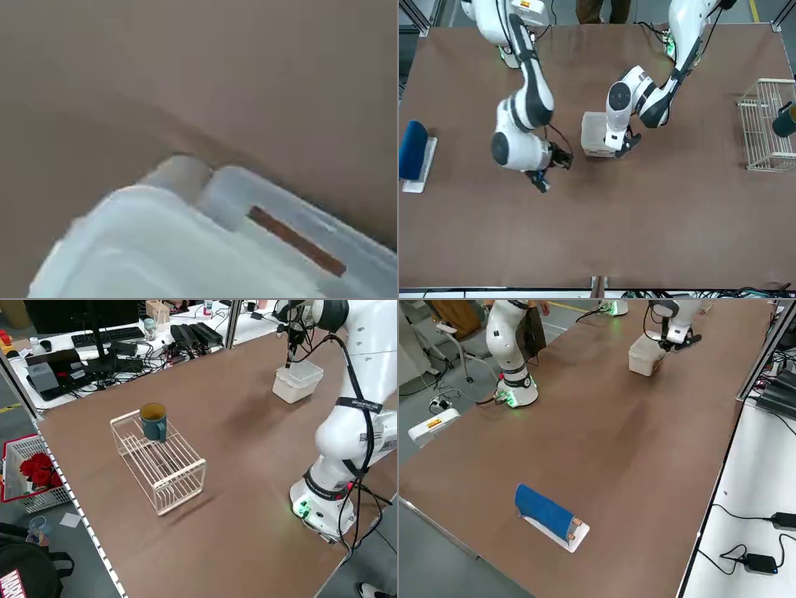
Query: depth check: the spot at pixel (x=96, y=268) beyond the spot at pixel (x=307, y=42)?
Result: No
Query: Given the spot at pixel (x=206, y=220) and the spot at pixel (x=281, y=86), return the one closer to the camera.
Result: The spot at pixel (x=206, y=220) is the nearer one.
Query: Camera-to-spot at pixel (x=394, y=203) range?
Result: I'd say 282 millimetres.
Query: What distance is the spot at pixel (x=192, y=143) from the camera at?
Result: About 287 millimetres.
